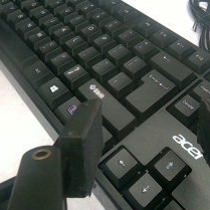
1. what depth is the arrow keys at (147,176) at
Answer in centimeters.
11.6 centimeters.
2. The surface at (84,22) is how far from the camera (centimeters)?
It's about 19.9 centimeters away.
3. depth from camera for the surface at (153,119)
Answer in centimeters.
Around 13.9 centimeters.
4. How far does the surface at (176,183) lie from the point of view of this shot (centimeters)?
It's roughly 11.5 centimeters from the lens.
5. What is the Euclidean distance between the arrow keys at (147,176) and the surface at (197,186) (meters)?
I get 0.028 meters.
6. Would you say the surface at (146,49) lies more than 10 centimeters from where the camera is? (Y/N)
Y
